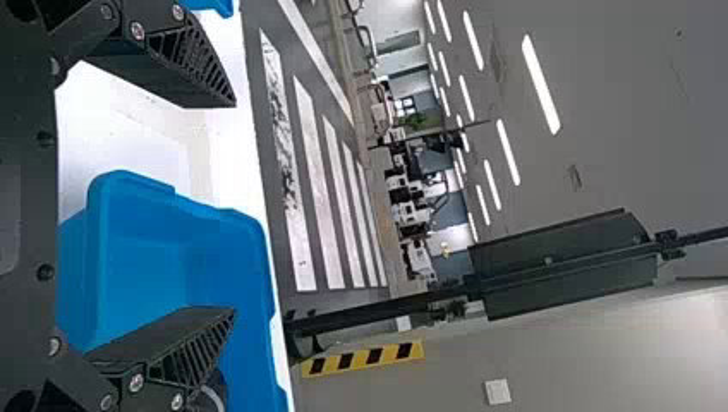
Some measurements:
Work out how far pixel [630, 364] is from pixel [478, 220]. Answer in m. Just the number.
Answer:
5.37
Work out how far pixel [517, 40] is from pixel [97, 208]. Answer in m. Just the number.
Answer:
5.46
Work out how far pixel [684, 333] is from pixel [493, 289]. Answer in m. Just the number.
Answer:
1.29
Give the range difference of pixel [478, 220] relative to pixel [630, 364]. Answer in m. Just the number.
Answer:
5.29
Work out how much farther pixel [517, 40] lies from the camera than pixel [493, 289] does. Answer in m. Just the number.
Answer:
3.24
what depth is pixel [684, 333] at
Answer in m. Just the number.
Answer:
2.00
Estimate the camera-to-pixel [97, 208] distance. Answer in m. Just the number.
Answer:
0.25
